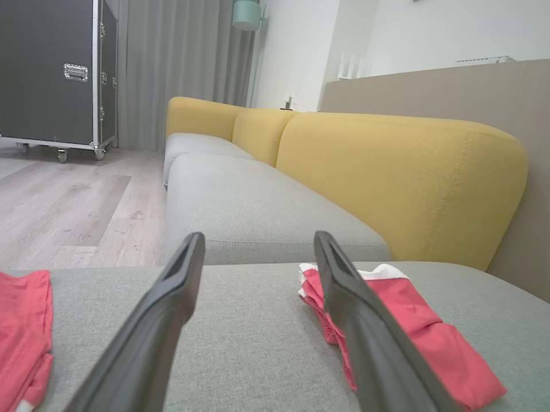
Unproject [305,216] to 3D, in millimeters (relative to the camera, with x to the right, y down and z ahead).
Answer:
(82, 28, 758)

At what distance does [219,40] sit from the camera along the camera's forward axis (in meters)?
3.227

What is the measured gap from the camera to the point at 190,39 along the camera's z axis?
122.82 inches

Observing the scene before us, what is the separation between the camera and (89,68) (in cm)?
197.8

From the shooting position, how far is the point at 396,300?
0.318 metres

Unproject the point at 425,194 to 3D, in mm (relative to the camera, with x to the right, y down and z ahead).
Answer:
(392, -30, 753)

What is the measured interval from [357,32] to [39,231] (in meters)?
2.061

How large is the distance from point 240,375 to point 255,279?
16.6 centimetres

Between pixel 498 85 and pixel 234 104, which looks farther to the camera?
pixel 234 104

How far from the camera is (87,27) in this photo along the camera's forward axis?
1897 millimetres

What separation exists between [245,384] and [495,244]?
35.32 inches

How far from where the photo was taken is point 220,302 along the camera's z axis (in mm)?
314

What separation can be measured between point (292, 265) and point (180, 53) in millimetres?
3408

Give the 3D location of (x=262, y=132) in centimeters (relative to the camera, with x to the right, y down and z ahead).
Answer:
(-8.2, -48.6, 187.9)

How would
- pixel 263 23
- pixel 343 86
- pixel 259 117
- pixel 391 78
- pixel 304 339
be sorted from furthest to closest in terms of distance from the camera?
pixel 263 23
pixel 259 117
pixel 343 86
pixel 391 78
pixel 304 339

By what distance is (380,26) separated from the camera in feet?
5.914

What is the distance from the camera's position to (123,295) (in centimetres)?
29.9

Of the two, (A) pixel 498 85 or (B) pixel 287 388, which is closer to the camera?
(B) pixel 287 388

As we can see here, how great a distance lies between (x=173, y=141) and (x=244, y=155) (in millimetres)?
605

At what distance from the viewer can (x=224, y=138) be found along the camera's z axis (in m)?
2.697

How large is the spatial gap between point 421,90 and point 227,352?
1.290 metres

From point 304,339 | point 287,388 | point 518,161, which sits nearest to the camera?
point 287,388

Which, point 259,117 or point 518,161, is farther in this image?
point 259,117
